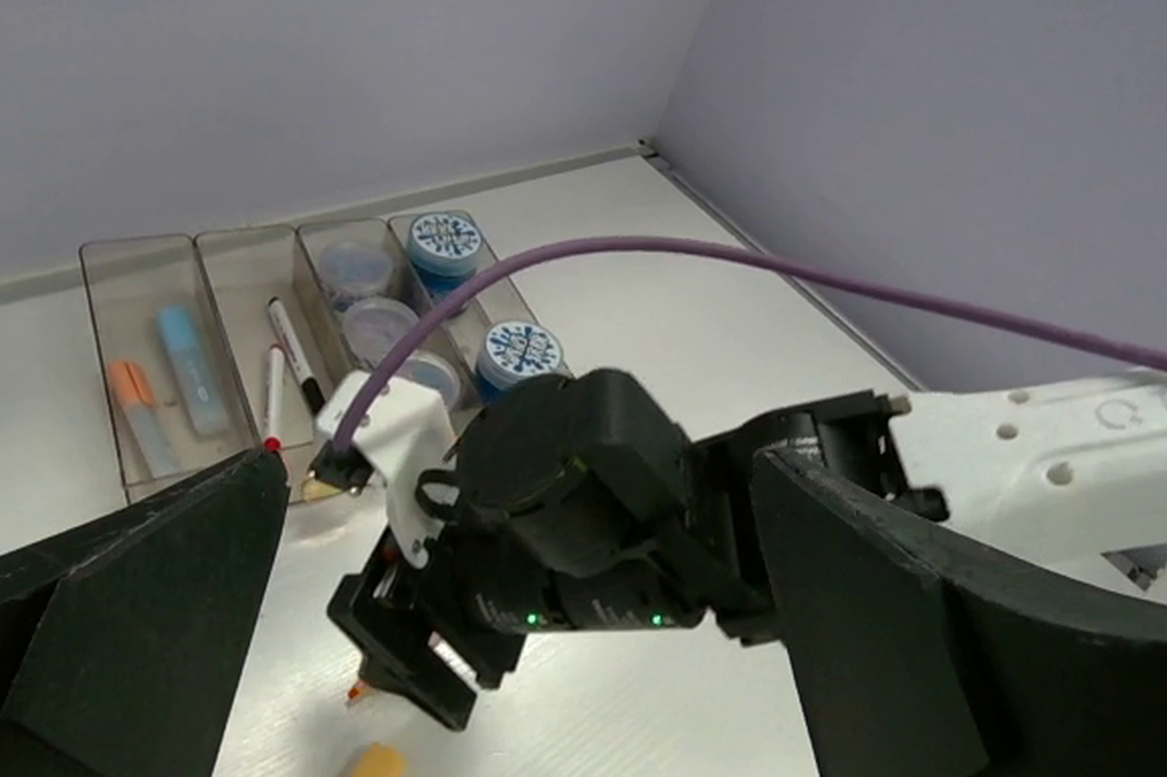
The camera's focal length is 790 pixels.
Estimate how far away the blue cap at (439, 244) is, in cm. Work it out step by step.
Actual span ~ 6.1 cm
Opposite edges: (408, 244), (481, 244)
Apparent span = 481 - 408 = 73 px
Distance from the camera = focal length * actual span / apparent span = 790 * 6.1 / 73 = 66.0 cm
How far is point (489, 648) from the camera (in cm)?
36.8
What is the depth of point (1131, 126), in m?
0.65
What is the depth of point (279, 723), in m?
0.45
